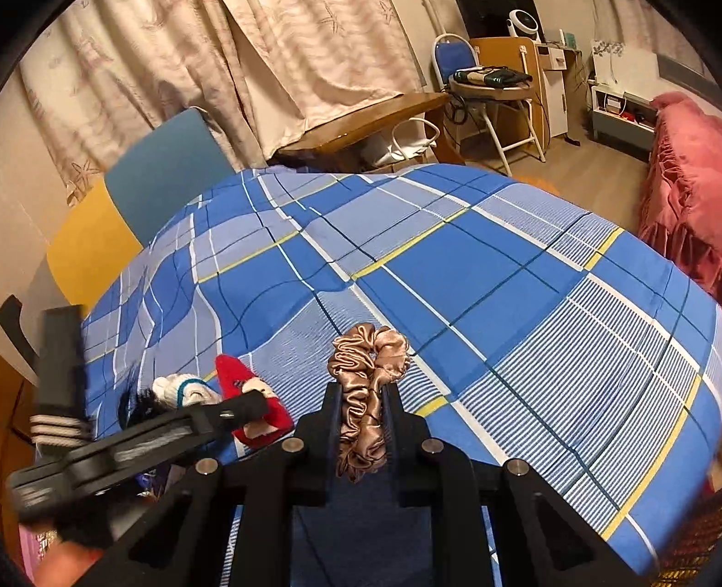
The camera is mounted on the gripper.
Input: Please tell me the depth of the tan satin scrunchie at (366, 390) as seen from the camera.
[1] 4.5 in
[2] 1.4 in
[3] 2.1 in
[4] 3.1 in
Output: 1
Input: Tell me how far into the scene the blue plaid bedspread at (500, 289) sits, measured from the camera.
[1] 8.9 in
[2] 18.4 in
[3] 2.1 in
[4] 4.3 in
Output: 1
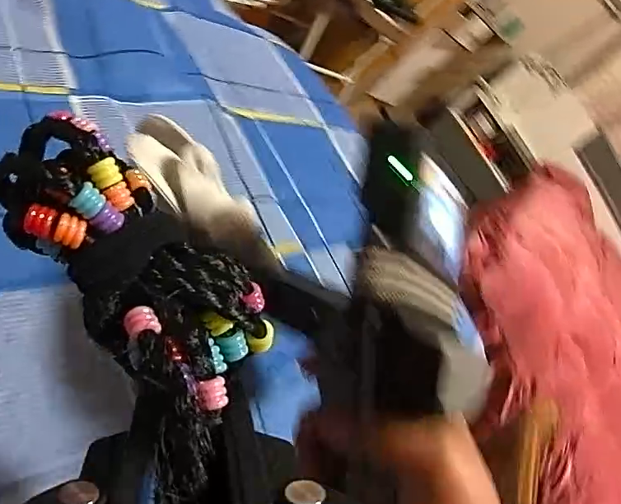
Input: Please tell me the depth of the black braided hairpiece at (156, 296) as seen from the camera.
[1] 23.2 in
[2] 7.2 in
[3] 12.9 in
[4] 4.0 in
Output: 4
Input: Tell me how far into the scene the surface at (282, 213) sits, measured from the camera.
[1] 8.2 in
[2] 3.7 in
[3] 17.9 in
[4] 1.7 in
Output: 3
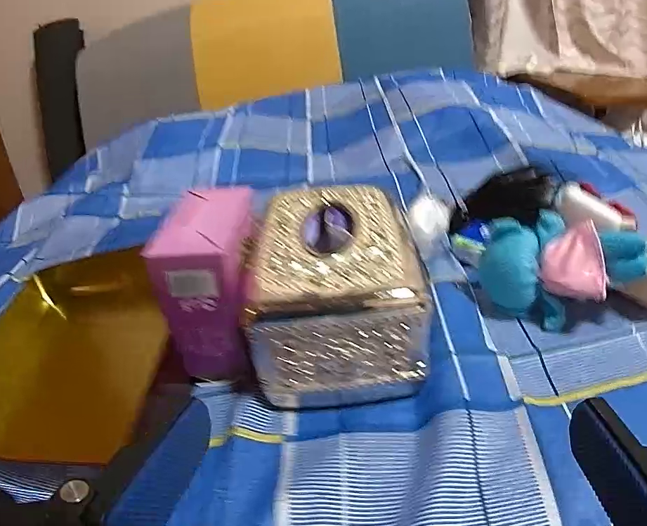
Input: Please tell me the depth of the black tuft at (516, 192) as seen from the camera.
[1] 17.7 in
[2] 9.6 in
Output: 1
Input: Tell me how far into the scene the plush at (516, 266) sits, measured from the camera.
[1] 13.2 in
[2] 19.7 in
Output: 1
